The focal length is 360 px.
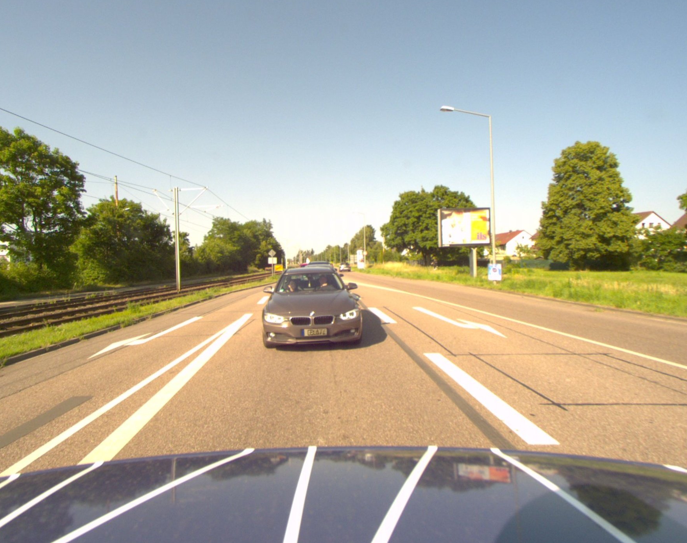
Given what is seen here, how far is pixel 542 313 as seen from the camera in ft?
38.7

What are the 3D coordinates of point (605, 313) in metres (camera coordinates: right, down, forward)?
(7.99, 1.30, 11.75)

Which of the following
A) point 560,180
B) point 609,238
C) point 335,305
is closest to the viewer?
point 335,305

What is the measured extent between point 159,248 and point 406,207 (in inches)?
1646

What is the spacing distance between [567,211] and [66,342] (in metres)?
49.2

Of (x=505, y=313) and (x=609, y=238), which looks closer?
(x=505, y=313)

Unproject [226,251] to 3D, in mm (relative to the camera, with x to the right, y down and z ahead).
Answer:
(-21689, -3622, 63656)

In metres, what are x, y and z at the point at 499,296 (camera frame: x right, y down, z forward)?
(7.13, 1.16, 17.20)

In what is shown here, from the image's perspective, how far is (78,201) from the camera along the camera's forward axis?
82.7ft

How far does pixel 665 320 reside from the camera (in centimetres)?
1000

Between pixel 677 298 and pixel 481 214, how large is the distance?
595 inches

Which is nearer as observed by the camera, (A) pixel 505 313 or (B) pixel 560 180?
(A) pixel 505 313

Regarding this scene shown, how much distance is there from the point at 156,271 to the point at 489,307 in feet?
125

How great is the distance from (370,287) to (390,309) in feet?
32.8

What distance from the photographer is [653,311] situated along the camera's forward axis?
424 inches

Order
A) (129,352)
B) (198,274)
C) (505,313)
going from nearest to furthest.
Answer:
1. (129,352)
2. (505,313)
3. (198,274)

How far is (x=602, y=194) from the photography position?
133 feet

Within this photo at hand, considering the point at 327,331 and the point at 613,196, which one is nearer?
the point at 327,331

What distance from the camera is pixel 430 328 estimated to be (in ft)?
29.1

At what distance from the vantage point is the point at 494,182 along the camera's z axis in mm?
20511

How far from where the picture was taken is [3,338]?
872cm

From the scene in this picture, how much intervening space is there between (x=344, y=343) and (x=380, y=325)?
348cm

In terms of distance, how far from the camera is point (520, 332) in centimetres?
846
